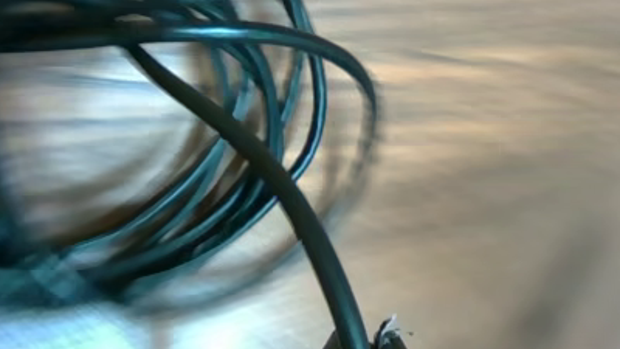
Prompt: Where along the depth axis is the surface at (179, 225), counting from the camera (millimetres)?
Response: 187 millimetres

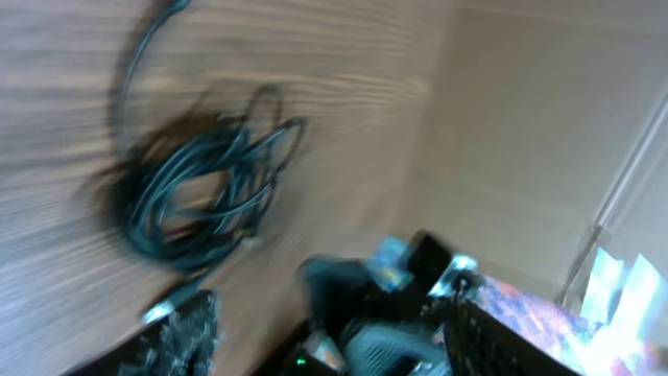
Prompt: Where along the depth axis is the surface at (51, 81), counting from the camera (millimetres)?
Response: 142 millimetres

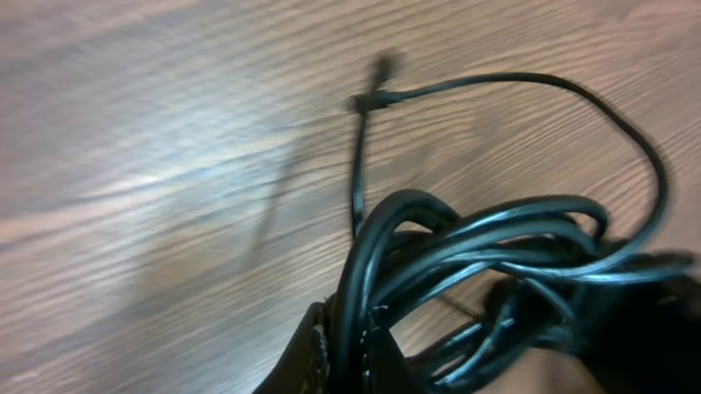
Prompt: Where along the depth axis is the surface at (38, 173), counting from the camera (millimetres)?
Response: 204 millimetres

